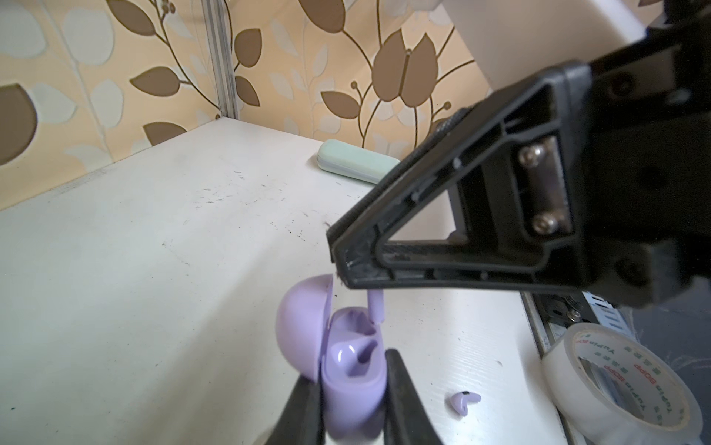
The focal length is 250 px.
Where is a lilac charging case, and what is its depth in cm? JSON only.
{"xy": [337, 351], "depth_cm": 7.9}
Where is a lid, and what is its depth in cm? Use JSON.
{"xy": [304, 306], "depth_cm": 8.6}
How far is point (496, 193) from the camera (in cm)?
8.8
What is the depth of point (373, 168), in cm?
48.8
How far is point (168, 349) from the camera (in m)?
0.23
